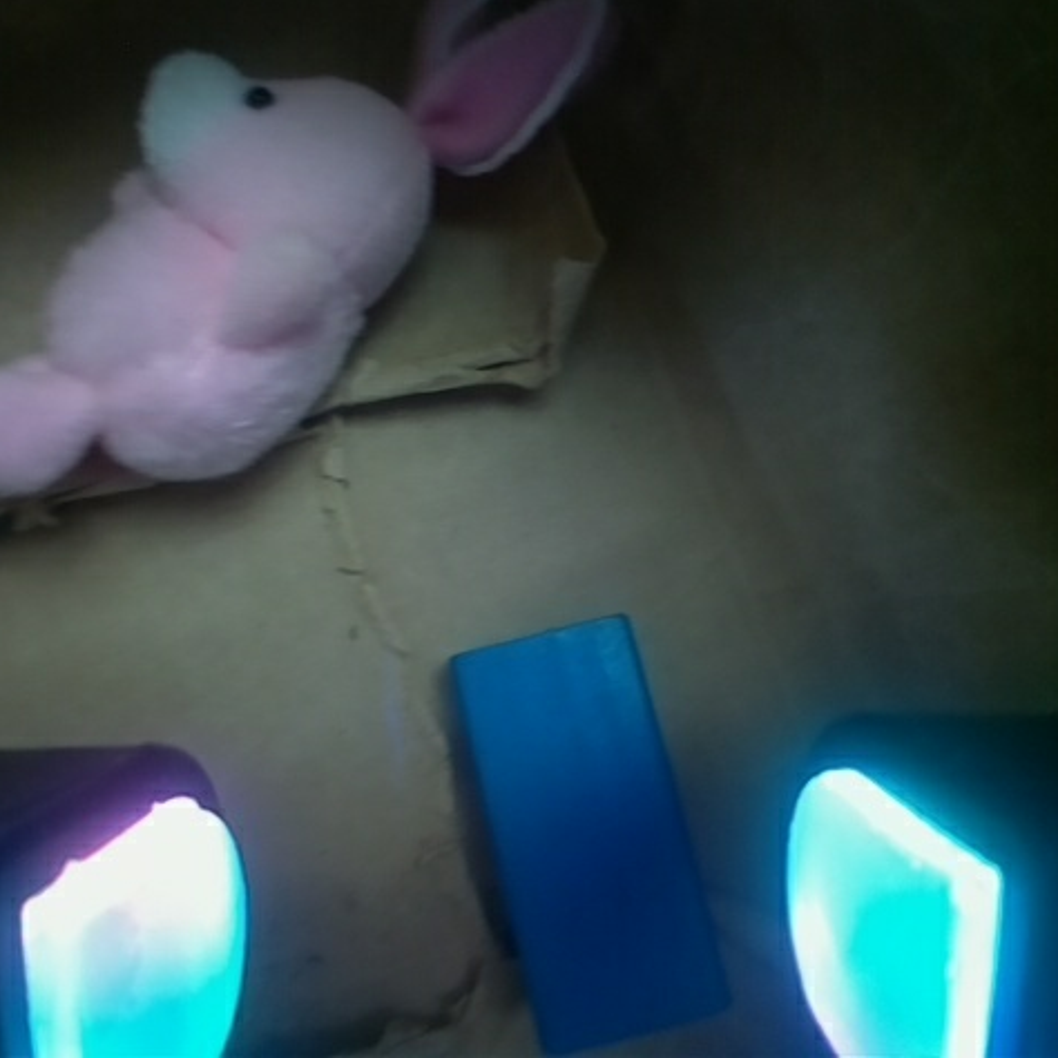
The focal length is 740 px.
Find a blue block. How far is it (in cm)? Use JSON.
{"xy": [585, 826], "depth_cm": 11.6}
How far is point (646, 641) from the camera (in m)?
0.14
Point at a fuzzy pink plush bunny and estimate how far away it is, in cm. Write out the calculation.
Pixel: (224, 277)
Endpoints: (141, 119), (367, 304)
Apparent span = sqrt((367 - 141)**2 + (304 - 119)**2) = 292 px
Real span ~ 4.0 cm
Distance from the camera = focal length * real span / apparent span = 740 * 4.0 / 292 = 10.1 cm
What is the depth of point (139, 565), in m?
0.13
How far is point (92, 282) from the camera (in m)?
0.10
